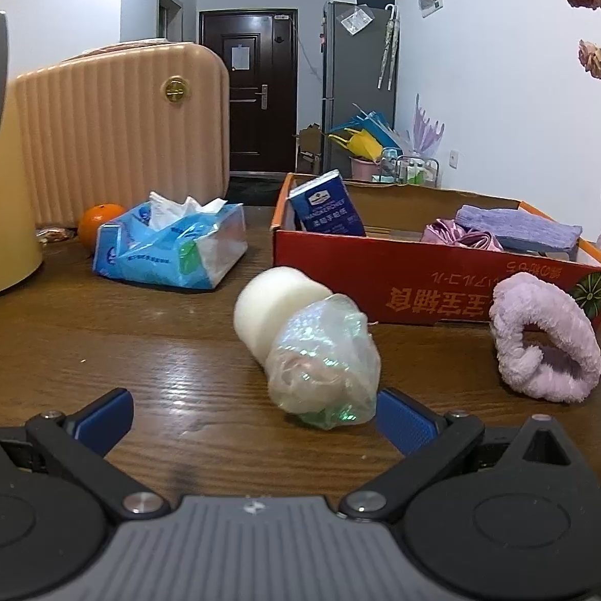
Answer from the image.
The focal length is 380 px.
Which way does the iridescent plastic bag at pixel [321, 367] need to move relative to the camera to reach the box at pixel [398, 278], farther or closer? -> farther
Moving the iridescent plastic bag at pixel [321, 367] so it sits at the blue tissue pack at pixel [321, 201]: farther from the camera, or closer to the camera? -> farther
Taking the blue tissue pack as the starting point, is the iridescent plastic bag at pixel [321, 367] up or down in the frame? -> down
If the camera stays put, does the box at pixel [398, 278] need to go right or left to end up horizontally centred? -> left
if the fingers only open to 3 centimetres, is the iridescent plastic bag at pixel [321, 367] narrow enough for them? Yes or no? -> no
